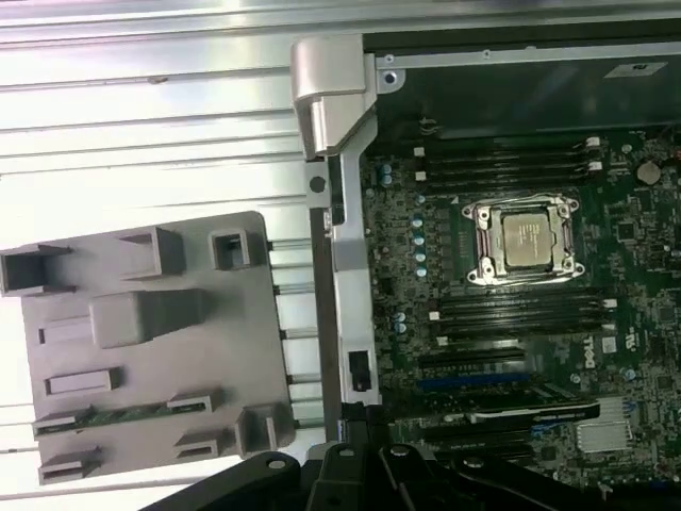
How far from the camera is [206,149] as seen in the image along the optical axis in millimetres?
376

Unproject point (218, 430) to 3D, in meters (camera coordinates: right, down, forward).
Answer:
(-0.103, 0.144, 0.359)

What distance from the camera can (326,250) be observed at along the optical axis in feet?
1.156

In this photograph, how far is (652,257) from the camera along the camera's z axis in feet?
1.189

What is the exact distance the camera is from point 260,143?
37.7 centimetres

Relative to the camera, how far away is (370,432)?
14.5 cm

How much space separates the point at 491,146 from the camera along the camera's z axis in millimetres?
361

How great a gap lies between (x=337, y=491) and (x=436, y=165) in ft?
1.003

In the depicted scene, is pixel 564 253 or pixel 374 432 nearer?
pixel 374 432

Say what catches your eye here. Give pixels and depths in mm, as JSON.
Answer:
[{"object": "plate", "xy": [149, 363], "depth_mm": 360}]

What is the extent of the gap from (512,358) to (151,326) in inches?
11.10

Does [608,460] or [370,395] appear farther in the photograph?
[608,460]

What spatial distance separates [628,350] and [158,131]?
1.492 ft

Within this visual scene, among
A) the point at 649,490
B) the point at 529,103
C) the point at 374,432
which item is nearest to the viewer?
the point at 374,432

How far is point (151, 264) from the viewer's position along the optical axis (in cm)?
36.2

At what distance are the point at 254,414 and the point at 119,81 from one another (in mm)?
319

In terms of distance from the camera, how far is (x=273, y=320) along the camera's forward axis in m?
0.366

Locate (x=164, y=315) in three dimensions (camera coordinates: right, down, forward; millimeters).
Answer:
(-113, 35, 273)
